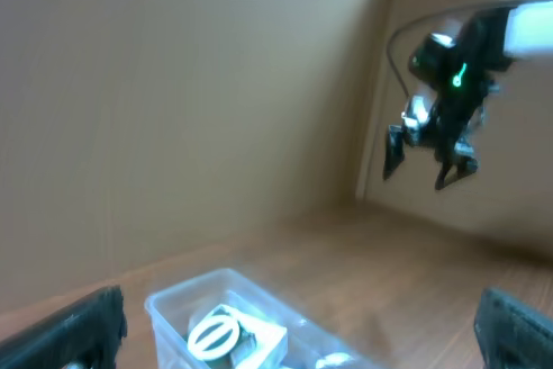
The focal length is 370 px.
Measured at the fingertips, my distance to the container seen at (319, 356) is 0.36 meters.
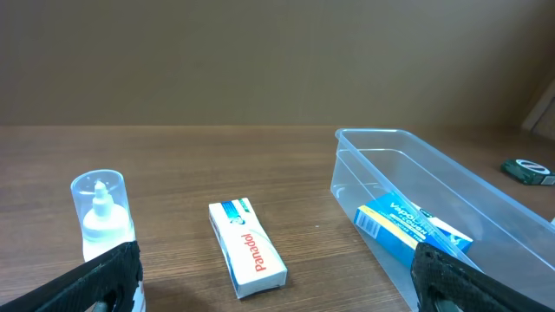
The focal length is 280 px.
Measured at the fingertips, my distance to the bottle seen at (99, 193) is 0.14 meters.
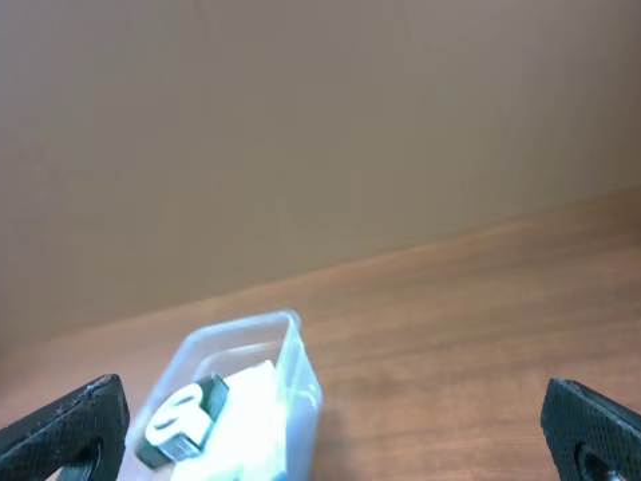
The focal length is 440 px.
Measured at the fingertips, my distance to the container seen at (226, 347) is 0.39 meters.
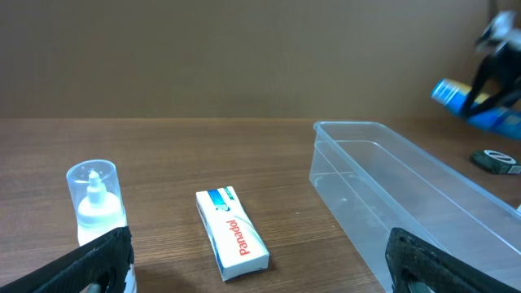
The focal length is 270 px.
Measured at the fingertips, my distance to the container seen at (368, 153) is 0.40 meters.
